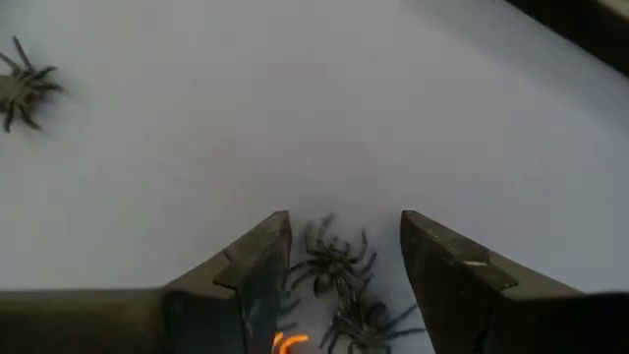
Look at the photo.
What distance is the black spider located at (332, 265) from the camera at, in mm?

It's 109 mm away.

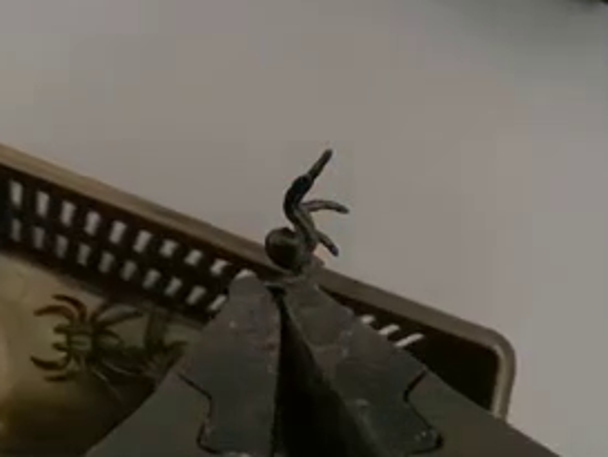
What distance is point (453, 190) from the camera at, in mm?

It's 266 mm away.

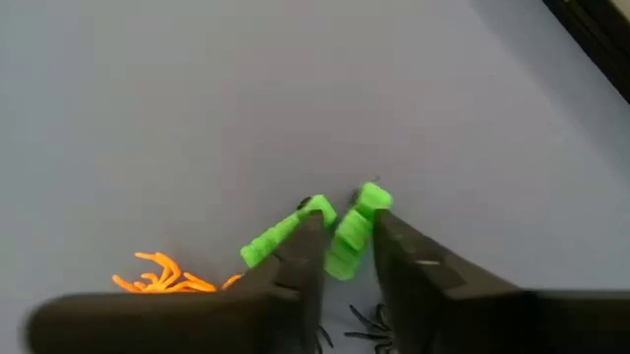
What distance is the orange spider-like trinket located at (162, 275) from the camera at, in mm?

It's 107 mm away.

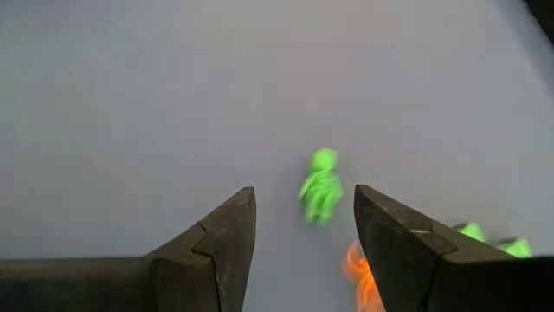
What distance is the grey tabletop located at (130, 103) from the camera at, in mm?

It's 150 mm away.

